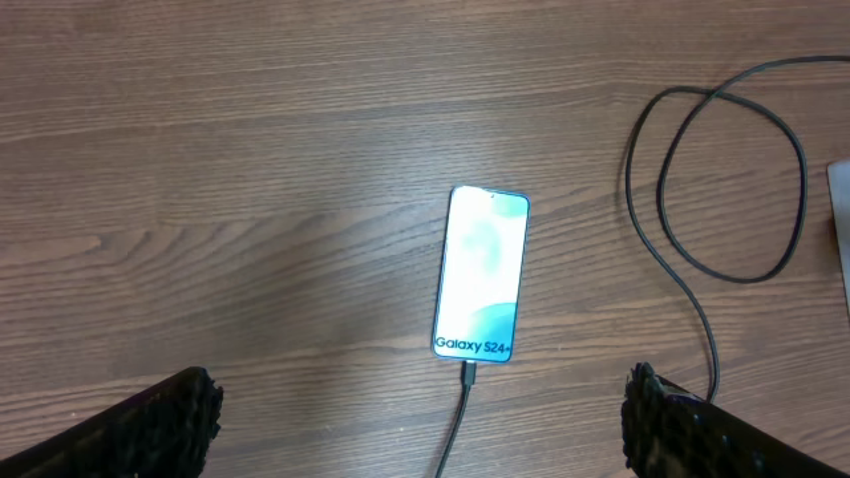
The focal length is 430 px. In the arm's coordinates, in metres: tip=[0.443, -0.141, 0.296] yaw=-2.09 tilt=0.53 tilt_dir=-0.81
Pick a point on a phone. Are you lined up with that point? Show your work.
Phone: pixel (488, 213)
Going straight down, the gripper lands at: (368, 292)
Gap right in the image ≈ 0.107 m
Gap up in the image ≈ 0.074 m
Image right, in the arm's axes = (cos(yaw), sin(yaw)) = (cos(-2.09), sin(-2.09)) = (-0.496, -0.868)
Image up, in the arm's axes = (-sin(yaw), cos(yaw)) = (0.868, -0.496)
Move = gap right * image right + gap up * image up = 0.107 * (-0.496, -0.868) + 0.074 * (0.868, -0.496) = (0.011, -0.130) m
Target = tip + move = (0.443, -0.141) + (0.011, -0.130) = (0.454, -0.271) m
Distance to move = sqrt(0.011^2 + (-0.130)^2) = 0.130 m
Lined up (within 0.02 m)? 0.130 >= 0.02, so no
